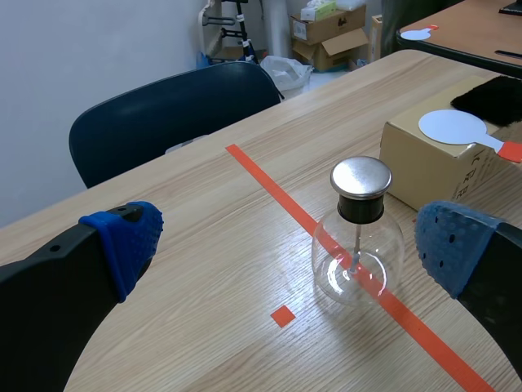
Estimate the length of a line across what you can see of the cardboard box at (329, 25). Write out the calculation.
Actual size ≈ 49.6 cm
Edge pixels: (291, 31), (365, 21)
Size in the image = √((365 − 291)² + (31 − 21)²) = 75 px
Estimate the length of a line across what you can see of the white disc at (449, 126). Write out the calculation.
Actual size ≈ 7.2 cm
Edge pixels: (419, 126), (486, 126)
Size in the image = 486 − 419 = 67 px
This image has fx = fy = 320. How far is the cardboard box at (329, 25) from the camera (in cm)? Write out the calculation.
Depth = focal length × actual size ÷ size in the image = 320 × 49.6 ÷ 75 = 211.6 cm
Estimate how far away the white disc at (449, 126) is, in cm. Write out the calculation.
Depth = focal length × actual size ÷ size in the image = 320 × 7.2 ÷ 67 = 34.4 cm
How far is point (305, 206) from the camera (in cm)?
45.1
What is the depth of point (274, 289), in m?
0.37
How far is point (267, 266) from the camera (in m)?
0.39
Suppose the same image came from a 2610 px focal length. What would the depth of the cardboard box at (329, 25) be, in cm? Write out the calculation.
Depth = focal length × actual size ÷ size in the image = 2610 × 49.6 ÷ 75 = 1726.1 cm
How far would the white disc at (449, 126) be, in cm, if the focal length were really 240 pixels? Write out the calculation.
Depth = focal length × actual size ÷ size in the image = 240 × 7.2 ÷ 67 = 25.8 cm
